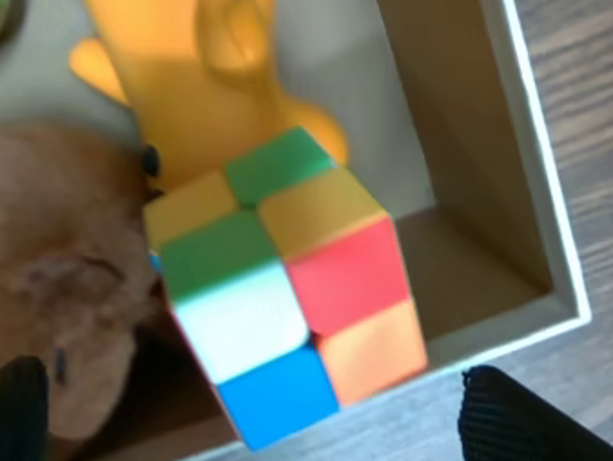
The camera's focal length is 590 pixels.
(1) Determine the physical width of the multicolour cube.
Solution: Just about 1.9 inches.
